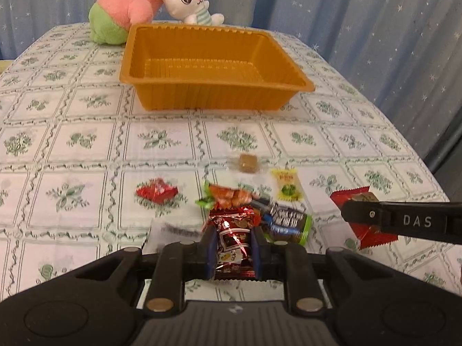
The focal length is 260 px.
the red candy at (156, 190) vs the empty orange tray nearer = the red candy
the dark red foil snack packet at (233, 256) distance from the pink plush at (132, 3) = 0.504m
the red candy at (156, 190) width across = 0.025m
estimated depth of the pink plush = 0.401m
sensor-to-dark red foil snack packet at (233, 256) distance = 0.136m
